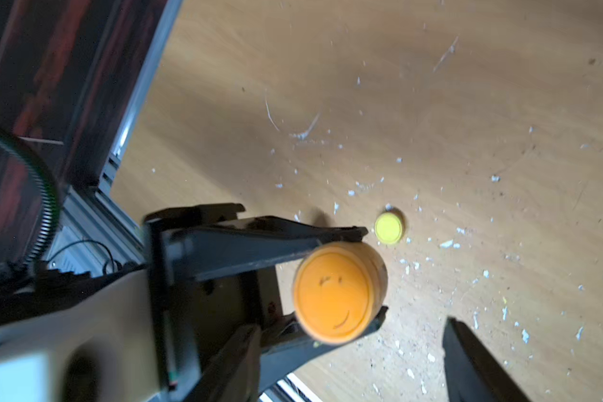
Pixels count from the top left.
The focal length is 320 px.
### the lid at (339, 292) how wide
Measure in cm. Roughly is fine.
3 cm

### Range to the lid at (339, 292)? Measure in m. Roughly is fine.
0.12 m

